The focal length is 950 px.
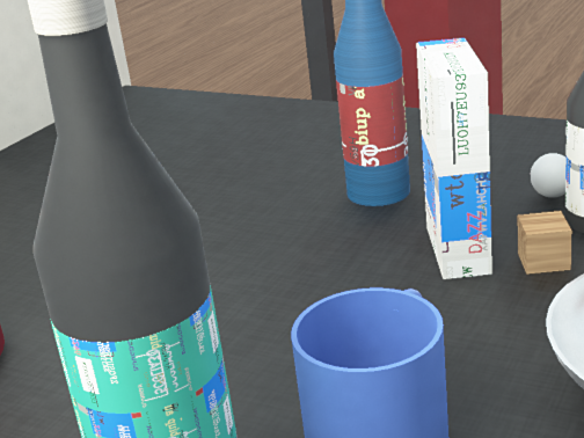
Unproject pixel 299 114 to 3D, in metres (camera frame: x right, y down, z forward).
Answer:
(0.009, -0.123, 1.119)

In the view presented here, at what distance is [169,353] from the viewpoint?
444 millimetres

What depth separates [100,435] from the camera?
18.26 inches

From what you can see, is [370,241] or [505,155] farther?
[505,155]

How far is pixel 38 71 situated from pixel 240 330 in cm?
57.3

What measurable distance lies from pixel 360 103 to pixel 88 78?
0.454m

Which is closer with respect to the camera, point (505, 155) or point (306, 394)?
point (306, 394)

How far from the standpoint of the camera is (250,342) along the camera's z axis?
69.5 centimetres

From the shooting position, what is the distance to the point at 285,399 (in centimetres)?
62.9

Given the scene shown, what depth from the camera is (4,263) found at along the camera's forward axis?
2.807 ft

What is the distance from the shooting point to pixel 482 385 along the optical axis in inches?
24.24

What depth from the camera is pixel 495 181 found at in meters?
0.894

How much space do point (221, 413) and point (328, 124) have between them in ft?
2.085

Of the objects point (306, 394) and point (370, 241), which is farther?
point (370, 241)

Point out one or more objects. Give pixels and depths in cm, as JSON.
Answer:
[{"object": "mug", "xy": [376, 407], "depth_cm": 51.0}, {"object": "ball", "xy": [549, 175], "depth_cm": 82.6}, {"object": "bottle", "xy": [126, 283], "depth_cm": 42.2}]

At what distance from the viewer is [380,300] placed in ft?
1.887

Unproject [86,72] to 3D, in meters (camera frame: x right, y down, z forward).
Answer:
(-0.085, -0.061, 0.404)

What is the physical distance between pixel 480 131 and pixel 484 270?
11.7cm
